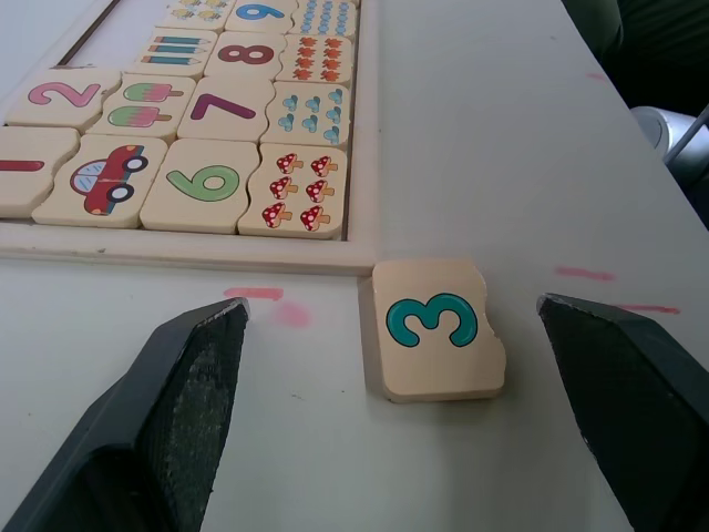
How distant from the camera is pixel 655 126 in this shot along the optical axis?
12.84 inches

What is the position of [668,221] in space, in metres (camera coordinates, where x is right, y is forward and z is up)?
(0.097, 0.134, 0.014)

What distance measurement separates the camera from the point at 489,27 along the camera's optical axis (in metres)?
0.21

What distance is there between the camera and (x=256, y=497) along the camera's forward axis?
3.18 inches

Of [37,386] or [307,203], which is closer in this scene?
[37,386]

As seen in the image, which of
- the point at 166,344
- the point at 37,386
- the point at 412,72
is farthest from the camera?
the point at 412,72

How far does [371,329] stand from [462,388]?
0.96 inches

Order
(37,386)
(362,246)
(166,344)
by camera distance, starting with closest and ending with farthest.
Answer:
(166,344) → (37,386) → (362,246)

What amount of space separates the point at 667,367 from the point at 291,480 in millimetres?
67

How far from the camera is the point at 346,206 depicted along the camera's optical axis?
0.419 ft

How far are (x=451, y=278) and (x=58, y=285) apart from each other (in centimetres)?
9.7

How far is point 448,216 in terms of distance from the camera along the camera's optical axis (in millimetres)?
128

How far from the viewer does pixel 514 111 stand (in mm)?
164

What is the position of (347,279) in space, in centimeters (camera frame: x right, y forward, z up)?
(-0.2, 11.3, -0.3)

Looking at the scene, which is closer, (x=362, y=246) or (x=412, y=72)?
(x=362, y=246)

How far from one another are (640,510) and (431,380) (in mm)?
41

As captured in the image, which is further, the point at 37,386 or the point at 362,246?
the point at 362,246

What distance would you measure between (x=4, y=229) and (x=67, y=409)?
5.6cm

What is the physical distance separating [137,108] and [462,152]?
109 millimetres

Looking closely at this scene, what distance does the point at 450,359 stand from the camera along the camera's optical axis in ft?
0.32

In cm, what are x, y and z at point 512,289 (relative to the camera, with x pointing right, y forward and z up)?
(4.1, 11.4, -0.6)

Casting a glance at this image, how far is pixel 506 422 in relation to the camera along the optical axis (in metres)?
0.09

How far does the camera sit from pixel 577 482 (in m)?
0.09
